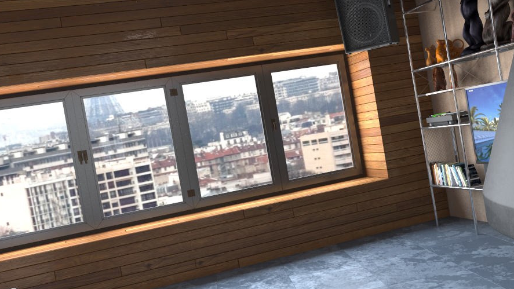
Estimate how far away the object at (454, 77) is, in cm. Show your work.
Edge pixels: (451, 64), (457, 87)
Physical span: about 21.3 cm
Span in the image = sqrt((457 - 451)^2 + (87 - 64)^2) = 24 px
Focal length: about 510 px
Depth = focal length * physical span / span in the image = 510 * 21.3 / 24 = 452.6 cm
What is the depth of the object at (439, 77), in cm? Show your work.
Edge pixels: (436, 67), (440, 89)
Physical span: about 22.0 cm
Span in the image = sqrt((440 - 436)^2 + (89 - 67)^2) = 22 px
Depth = focal length * physical span / span in the image = 510 * 22.0 / 22 = 510.0 cm
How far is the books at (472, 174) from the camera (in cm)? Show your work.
Edge pixels: (468, 164), (475, 186)
Physical span: about 20.5 cm
Span in the image = sqrt((475 - 468)^2 + (186 - 164)^2) = 23 px
Depth = focal length * physical span / span in the image = 510 * 20.5 / 23 = 454.6 cm
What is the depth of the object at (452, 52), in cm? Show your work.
Edge pixels: (436, 49), (464, 49)
Physical span: about 25.6 cm
Span in the image = 464 - 436 = 28 px
Depth = focal length * physical span / span in the image = 510 * 25.6 / 28 = 466.3 cm
